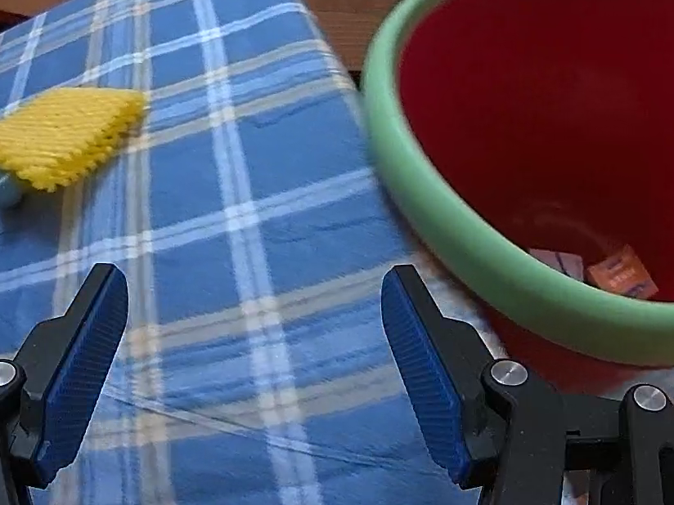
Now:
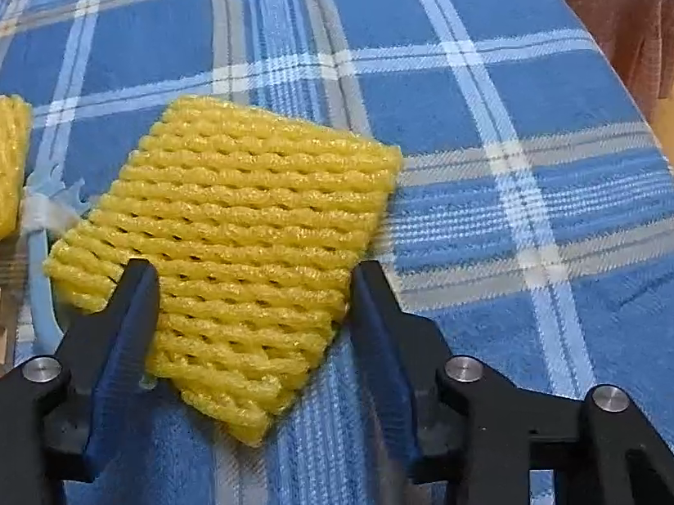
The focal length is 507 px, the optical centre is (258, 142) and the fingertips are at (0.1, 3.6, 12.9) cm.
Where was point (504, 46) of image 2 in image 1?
[237, 24]
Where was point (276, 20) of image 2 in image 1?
[118, 43]
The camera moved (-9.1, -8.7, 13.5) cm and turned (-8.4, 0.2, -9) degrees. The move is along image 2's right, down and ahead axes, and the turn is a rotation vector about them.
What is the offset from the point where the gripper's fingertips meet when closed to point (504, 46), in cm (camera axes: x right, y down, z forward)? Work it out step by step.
In image 1: (237, 24)
Lens distortion: too large to triangulate
Depth ≈ 17.0 cm
Right of the camera ≈ 9.1 cm
Down from the camera ≈ -3.6 cm
Offset = (right, down, depth) − fingertips = (9.1, -3.6, 17.0) − (0.1, 3.6, 12.9) = (9.0, -7.2, 4.1) cm
If I closed now, would that point be between the fingertips? no
